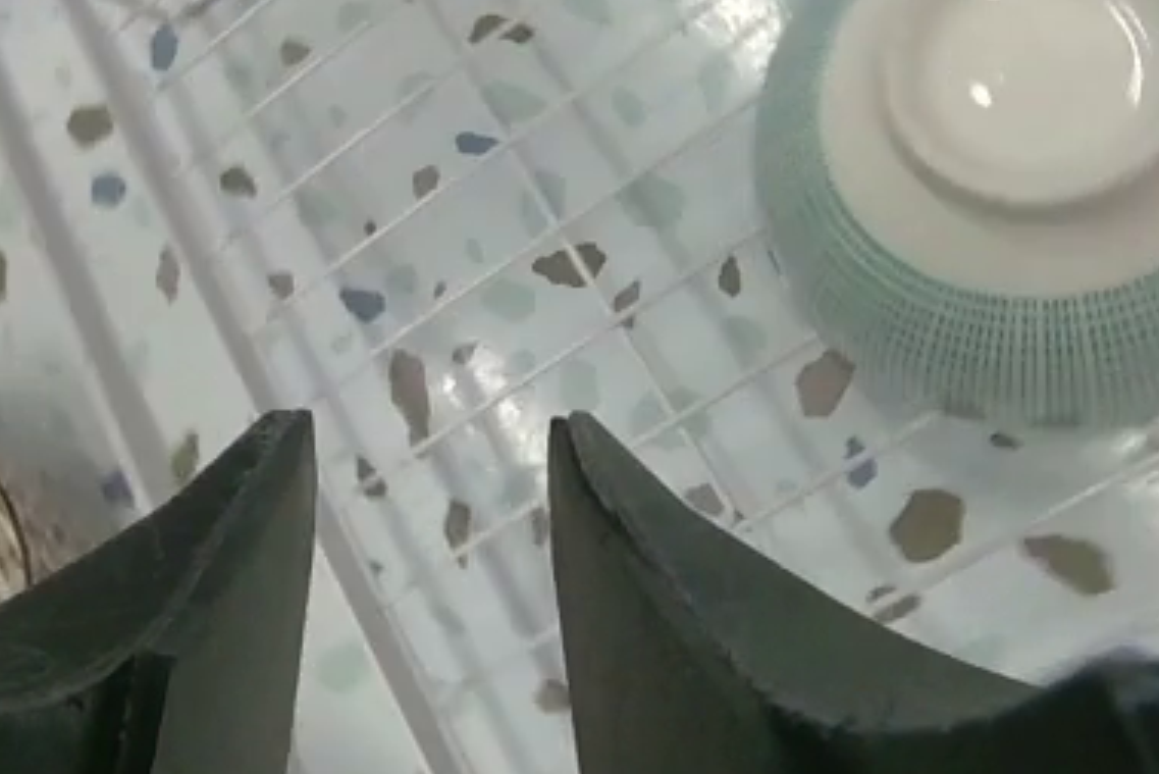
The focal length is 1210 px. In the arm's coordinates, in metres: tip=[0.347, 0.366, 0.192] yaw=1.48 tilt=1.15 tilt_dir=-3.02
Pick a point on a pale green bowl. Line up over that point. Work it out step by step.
Pale green bowl: pixel (1123, 353)
Going straight down, the gripper lands at: (720, 504)
Offset right in the picture: about 0.086 m
Offset up in the picture: about 0.019 m
Picture right, in the arm's axes = (cos(yaw), sin(yaw)) = (cos(1.48), sin(1.48)) = (0.091, 0.996)
Picture up, in the arm's axes = (-sin(yaw), cos(yaw)) = (-0.996, 0.091)
Move = offset right * picture right + offset up * picture up = 0.086 * (0.091, 0.996) + 0.019 * (-0.996, 0.091) = (-0.011, 0.087) m
Target = tip + move = (0.347, 0.366) + (-0.011, 0.087) = (0.336, 0.453) m
Distance to move = sqrt((-0.011)^2 + 0.087^2) = 0.088 m
Lined up already (within 0.02 m)? 0.088 >= 0.02, so no
